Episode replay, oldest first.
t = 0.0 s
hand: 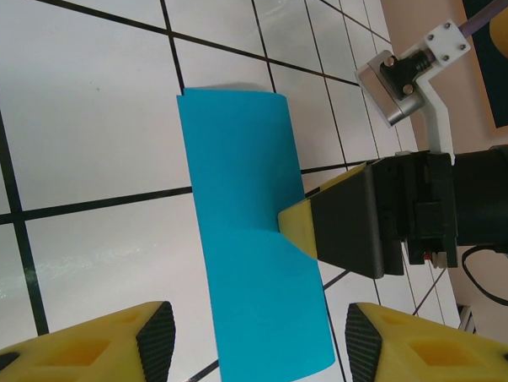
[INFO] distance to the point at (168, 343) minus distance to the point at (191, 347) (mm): -87
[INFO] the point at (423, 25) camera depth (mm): 612
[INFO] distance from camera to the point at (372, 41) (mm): 514
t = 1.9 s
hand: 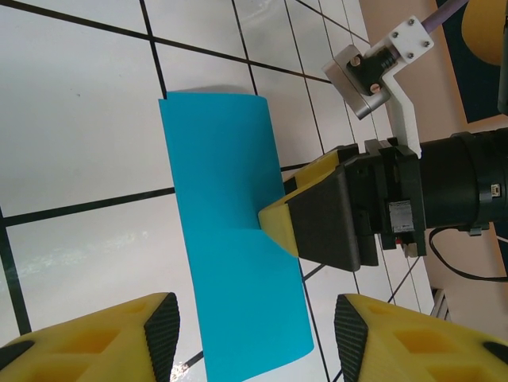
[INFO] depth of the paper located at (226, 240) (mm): 216
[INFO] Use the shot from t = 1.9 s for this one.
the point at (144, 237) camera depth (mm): 174
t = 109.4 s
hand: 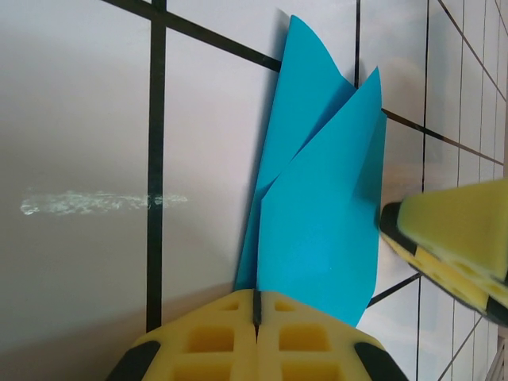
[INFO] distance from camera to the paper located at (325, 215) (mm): 123
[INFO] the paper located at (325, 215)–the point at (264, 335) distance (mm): 66
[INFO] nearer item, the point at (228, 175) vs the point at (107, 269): point at (107, 269)
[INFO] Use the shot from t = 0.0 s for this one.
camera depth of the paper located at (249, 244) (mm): 220
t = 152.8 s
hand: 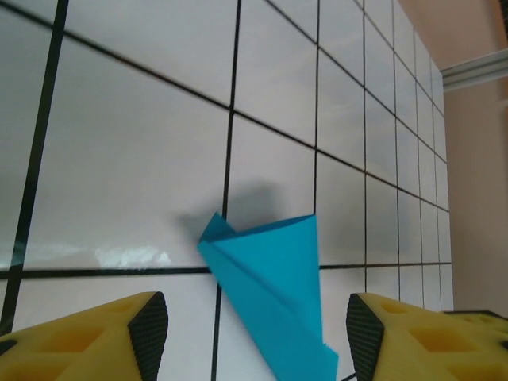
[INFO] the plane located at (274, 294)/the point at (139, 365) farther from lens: plane located at (274, 294)
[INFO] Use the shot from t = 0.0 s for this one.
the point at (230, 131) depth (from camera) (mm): 229
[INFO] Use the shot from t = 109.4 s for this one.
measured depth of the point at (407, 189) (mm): 195
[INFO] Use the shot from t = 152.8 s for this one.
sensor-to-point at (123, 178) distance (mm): 147
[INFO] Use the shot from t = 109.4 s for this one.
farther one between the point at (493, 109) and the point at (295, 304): point at (493, 109)
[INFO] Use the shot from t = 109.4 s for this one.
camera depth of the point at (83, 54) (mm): 64
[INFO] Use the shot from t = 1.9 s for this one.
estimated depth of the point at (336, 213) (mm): 176
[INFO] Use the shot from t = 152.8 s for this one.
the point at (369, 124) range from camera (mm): 362
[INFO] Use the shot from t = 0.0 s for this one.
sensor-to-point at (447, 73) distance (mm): 593
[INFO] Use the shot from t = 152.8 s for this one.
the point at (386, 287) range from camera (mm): 363
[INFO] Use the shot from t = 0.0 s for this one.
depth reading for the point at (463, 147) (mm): 590
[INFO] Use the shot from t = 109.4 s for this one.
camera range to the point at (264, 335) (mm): 67
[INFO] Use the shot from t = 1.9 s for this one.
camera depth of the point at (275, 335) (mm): 232
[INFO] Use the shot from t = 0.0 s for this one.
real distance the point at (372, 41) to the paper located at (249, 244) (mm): 438
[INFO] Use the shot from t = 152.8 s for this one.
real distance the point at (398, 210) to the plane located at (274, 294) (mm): 290
